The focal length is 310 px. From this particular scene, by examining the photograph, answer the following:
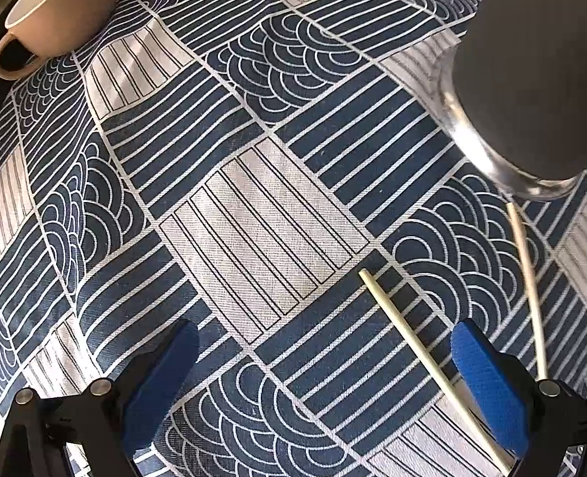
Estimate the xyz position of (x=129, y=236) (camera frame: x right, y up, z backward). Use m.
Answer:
(-0.085, 0.001, -0.147)

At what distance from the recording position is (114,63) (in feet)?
0.56

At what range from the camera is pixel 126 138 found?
6.23 inches

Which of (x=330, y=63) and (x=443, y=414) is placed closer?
(x=443, y=414)

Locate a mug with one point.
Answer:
(65,4)

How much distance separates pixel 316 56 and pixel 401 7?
0.08 meters

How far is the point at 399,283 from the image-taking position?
0.447 feet

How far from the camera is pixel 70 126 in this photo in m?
0.17

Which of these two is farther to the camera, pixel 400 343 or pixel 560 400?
pixel 400 343

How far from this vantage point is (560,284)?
0.13 metres

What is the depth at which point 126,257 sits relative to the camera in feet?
0.47

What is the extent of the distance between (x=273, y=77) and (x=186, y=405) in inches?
6.97

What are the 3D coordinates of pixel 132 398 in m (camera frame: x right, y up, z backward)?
(-0.043, -0.042, -0.067)

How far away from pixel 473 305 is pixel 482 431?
0.228 ft

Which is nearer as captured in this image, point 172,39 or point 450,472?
point 450,472

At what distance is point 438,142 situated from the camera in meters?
0.15

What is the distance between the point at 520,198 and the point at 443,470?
153 millimetres

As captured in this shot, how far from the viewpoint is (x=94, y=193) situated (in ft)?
0.50
